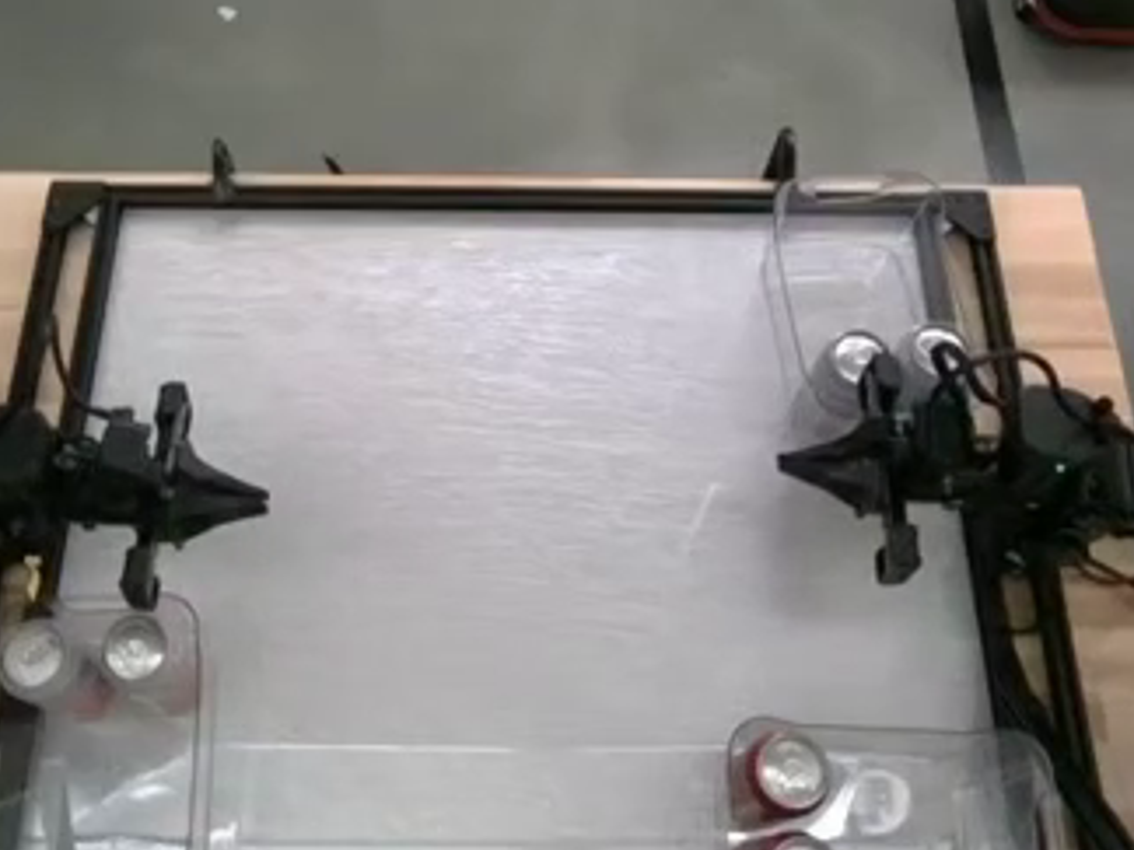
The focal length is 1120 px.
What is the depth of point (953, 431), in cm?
80.7
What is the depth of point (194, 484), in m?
0.893
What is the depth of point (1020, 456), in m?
0.816
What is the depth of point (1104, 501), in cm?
83.1
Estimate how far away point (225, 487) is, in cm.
89.0
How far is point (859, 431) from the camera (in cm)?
87.7
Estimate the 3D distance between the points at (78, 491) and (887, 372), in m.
0.640
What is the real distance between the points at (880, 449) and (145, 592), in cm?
57.5
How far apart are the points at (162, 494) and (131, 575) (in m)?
0.083
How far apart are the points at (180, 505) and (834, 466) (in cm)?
51.1
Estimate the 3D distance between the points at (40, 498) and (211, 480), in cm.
12.8
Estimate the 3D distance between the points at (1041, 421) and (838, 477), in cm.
15.2
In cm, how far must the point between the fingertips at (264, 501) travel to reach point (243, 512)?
1.9
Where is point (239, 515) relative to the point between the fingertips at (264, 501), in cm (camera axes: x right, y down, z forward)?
-1.9, 1.1, -0.5
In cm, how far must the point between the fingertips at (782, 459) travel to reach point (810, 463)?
2.2
